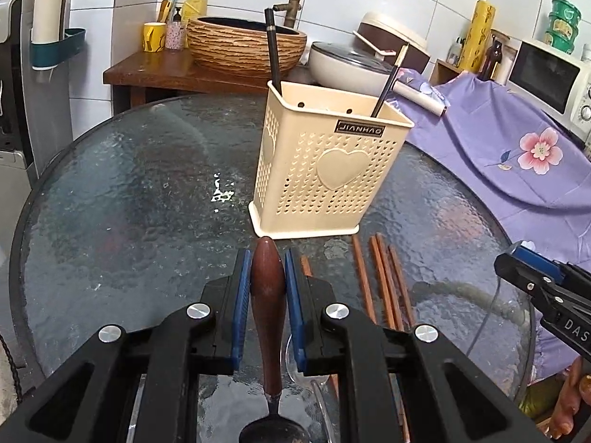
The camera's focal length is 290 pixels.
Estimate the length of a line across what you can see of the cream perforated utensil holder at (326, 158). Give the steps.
Real size ≈ 16.8 cm
Edges: (320, 236), (343, 91)
Size in the image = √((343 − 320)² + (236 − 91)²) = 147 px
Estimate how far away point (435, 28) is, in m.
1.065
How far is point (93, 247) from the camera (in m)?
0.257
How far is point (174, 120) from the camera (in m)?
0.514
